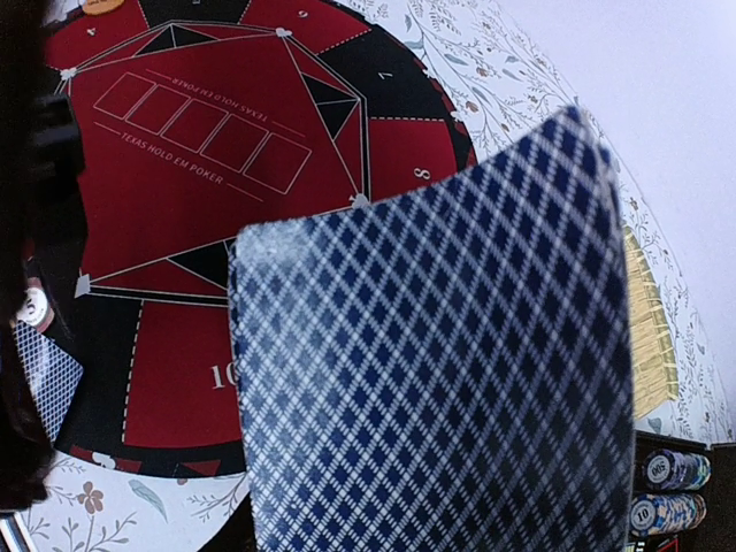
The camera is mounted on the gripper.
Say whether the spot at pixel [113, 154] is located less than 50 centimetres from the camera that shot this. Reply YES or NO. YES
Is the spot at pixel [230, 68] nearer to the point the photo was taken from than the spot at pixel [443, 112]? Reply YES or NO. YES
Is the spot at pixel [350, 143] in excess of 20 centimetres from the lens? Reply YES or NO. YES
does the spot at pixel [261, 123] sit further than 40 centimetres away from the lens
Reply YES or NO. NO
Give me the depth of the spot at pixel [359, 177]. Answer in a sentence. The depth is 29.1 centimetres.
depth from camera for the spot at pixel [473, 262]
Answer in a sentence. It's 5.1 centimetres away.
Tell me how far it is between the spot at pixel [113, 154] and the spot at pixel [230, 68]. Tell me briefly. Looks like 12.6 centimetres.
